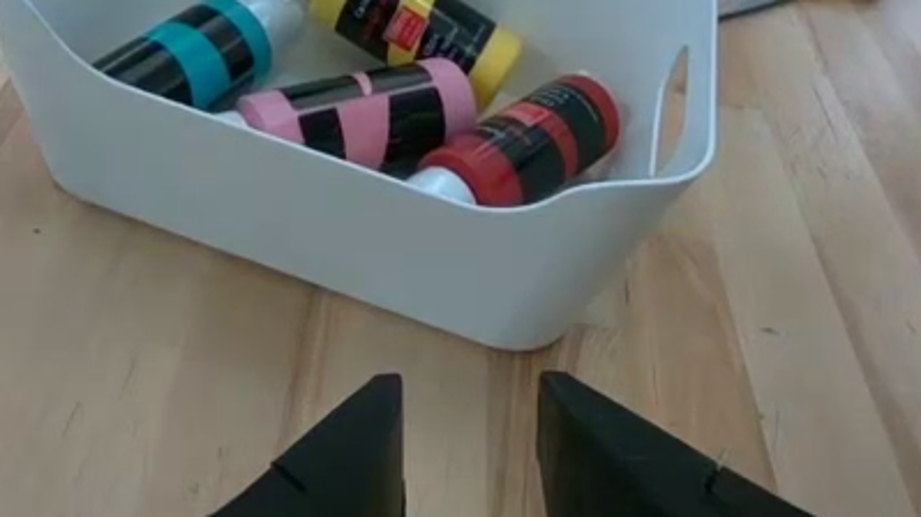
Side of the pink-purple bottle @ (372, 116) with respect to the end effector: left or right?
Left
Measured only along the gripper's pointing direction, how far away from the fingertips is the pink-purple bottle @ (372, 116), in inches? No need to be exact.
Roughly 5 inches
